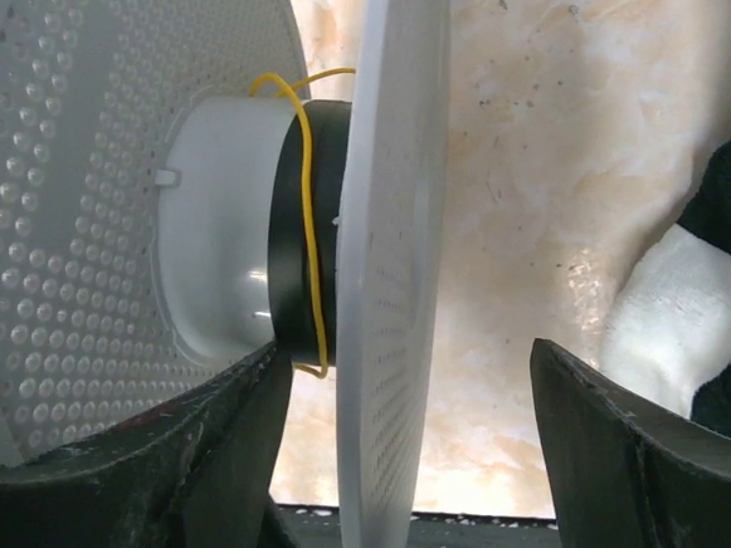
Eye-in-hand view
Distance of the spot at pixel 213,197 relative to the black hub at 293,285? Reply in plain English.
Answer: 2.9 cm or so.
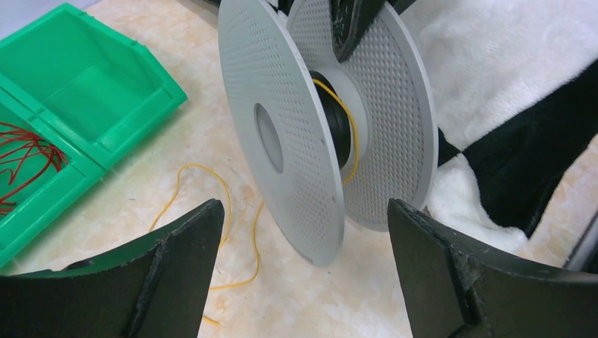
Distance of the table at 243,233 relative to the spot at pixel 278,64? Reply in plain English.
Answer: 20.2 cm or so.
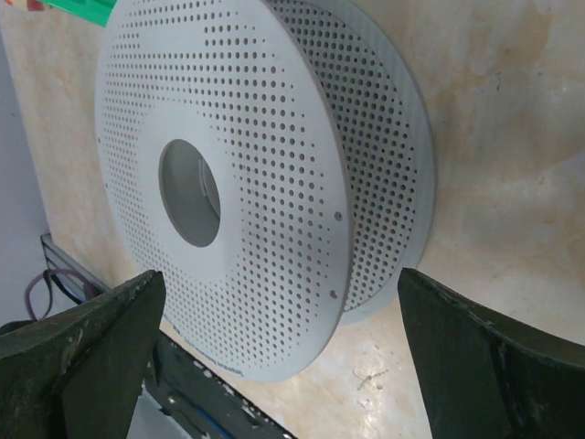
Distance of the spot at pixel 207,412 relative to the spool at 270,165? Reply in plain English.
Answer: 34.7 cm or so.
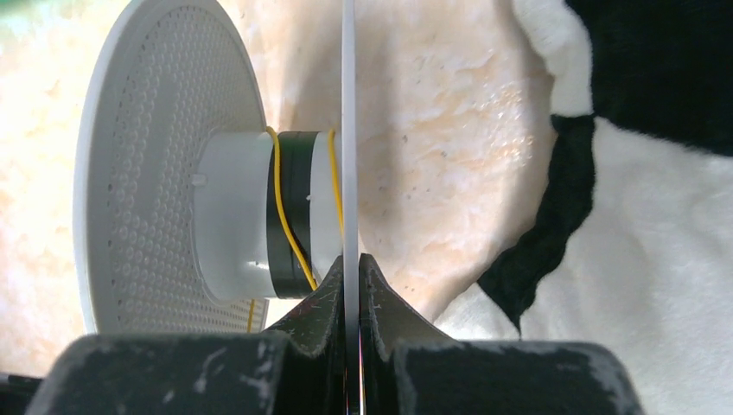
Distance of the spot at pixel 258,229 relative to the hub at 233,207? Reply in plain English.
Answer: 1.3 cm or so.
